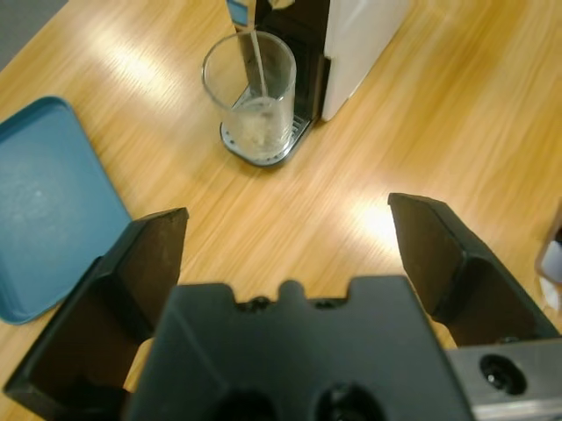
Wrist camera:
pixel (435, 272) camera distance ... 8.7 cm
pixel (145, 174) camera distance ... 30.2 cm
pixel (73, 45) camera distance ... 34.0 cm
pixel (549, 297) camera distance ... 26.4 cm
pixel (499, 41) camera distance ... 32.8 cm
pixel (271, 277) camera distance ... 27.7 cm
